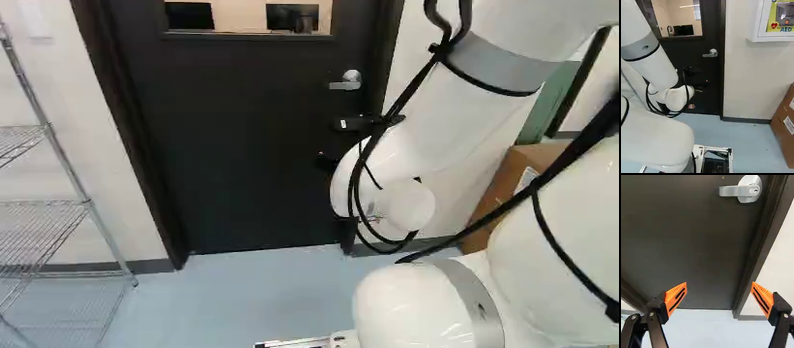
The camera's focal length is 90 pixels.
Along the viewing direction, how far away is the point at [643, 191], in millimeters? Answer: Close to 339 mm.
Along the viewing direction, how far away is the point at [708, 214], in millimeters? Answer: Close to 359 mm.
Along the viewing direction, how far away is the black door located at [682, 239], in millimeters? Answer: Close to 439 mm.
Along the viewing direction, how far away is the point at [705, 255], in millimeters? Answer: Close to 479 mm.
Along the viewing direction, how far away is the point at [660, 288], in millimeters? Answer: Close to 722 mm.
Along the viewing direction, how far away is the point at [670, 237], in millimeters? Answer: Close to 436 mm.
